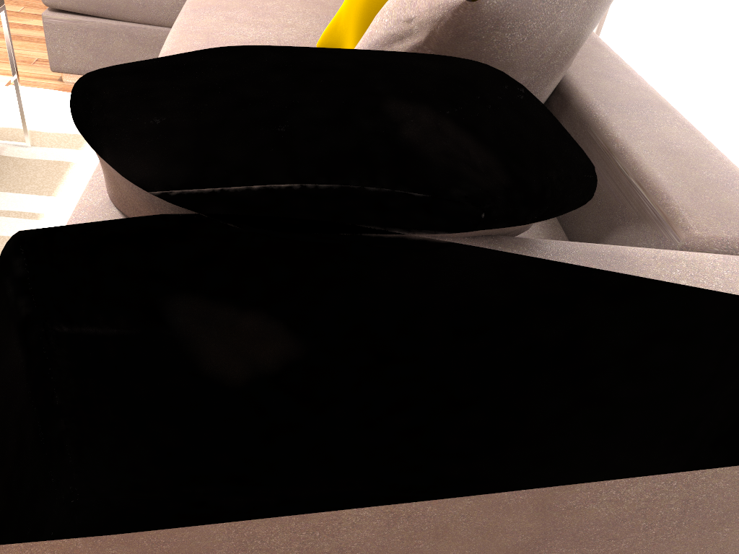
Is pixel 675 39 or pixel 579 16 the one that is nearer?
pixel 579 16

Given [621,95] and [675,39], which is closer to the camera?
[621,95]

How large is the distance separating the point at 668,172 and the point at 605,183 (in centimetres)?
12

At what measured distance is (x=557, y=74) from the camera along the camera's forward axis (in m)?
1.32

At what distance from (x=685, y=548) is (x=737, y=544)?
0.09 m

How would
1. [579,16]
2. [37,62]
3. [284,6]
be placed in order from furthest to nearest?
[37,62]
[284,6]
[579,16]

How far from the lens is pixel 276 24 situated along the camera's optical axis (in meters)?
2.04

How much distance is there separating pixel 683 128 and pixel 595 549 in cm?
87

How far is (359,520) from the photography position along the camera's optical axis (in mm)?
886

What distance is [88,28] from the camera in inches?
104

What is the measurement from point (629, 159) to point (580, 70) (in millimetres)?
455

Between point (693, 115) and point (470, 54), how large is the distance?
1.05 meters

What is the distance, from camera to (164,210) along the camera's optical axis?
92 cm

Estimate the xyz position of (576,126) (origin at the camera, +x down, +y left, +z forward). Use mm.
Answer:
(-324, -445, 1376)

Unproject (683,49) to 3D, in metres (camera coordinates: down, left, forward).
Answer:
(-0.66, -0.91, 1.86)

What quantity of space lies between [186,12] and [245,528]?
68.8 inches

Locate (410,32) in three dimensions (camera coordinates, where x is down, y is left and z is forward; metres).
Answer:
(-0.40, -0.07, 1.05)

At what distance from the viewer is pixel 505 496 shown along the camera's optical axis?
0.87m

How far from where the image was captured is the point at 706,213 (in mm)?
1049

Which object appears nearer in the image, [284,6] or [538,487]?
[538,487]

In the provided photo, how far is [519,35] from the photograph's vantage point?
3.43 feet

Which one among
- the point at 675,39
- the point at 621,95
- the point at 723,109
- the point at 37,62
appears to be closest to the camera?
the point at 621,95

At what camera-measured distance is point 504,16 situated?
97cm
